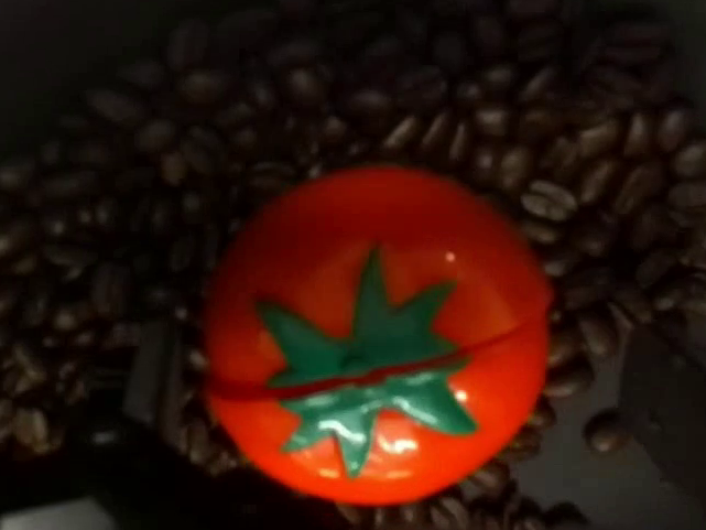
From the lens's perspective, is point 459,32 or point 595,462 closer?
point 459,32

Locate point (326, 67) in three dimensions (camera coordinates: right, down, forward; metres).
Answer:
(-0.005, -0.038, 0.154)

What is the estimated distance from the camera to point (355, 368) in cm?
13.1

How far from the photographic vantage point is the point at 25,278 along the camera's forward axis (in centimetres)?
15.3

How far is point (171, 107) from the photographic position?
0.150 metres

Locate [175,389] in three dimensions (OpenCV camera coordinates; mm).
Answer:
(-29, 21, 131)

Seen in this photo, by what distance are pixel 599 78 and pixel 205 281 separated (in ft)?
0.284

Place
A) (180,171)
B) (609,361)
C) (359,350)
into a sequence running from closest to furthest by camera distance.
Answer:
(359,350)
(180,171)
(609,361)

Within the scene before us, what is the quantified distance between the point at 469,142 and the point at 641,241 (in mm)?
43

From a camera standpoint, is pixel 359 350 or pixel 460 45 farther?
pixel 460 45

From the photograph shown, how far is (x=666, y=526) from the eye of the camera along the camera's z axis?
0.201m

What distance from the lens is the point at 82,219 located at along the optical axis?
151mm

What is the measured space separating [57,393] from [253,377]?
0.051 meters

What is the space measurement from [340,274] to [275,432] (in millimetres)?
28

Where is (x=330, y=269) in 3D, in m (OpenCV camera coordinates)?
(-0.004, 0.001, 0.134)

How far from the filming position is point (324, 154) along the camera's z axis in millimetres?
159

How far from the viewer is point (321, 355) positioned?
131mm

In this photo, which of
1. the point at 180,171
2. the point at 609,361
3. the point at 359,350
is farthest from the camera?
the point at 609,361

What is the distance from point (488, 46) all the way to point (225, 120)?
5.2cm

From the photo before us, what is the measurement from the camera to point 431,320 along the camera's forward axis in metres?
0.134

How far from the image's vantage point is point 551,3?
0.523 ft

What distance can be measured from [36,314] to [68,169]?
0.030 m

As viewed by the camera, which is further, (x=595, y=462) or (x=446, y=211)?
(x=595, y=462)
